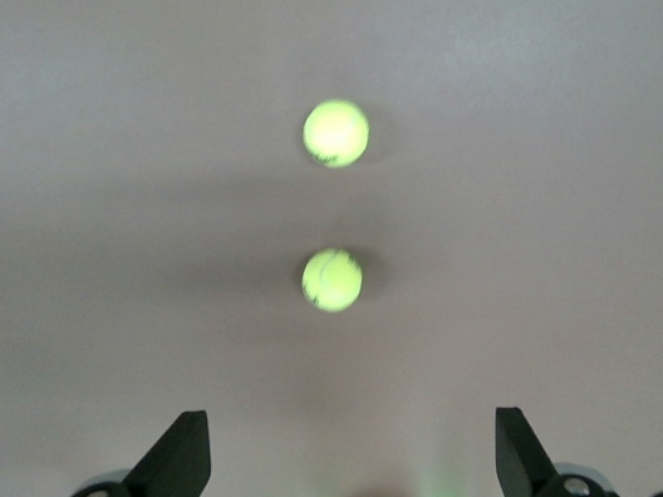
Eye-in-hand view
end effector to the yellow tennis ball @ (333, 272) axial (millimetres):
380
lateral correction for the yellow tennis ball @ (333, 272):
left
